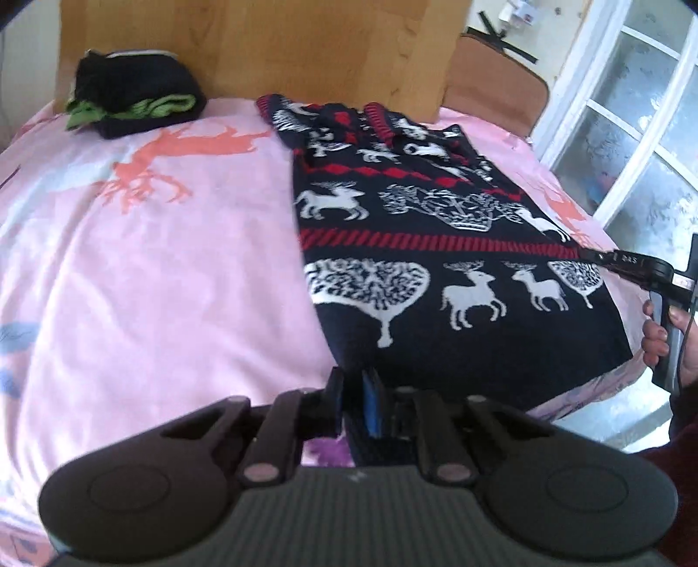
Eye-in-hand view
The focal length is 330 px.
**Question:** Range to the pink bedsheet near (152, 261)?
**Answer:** Somewhere near 19.5 cm.

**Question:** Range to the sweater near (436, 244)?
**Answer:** Somewhere near 28.3 cm.

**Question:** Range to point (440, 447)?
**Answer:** Somewhere near 6.7 cm.

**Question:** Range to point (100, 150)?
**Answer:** Somewhere near 26.4 cm.

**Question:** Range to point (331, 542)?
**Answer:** Somewhere near 4.1 cm.

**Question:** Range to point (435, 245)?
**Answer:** Somewhere near 28.1 cm.

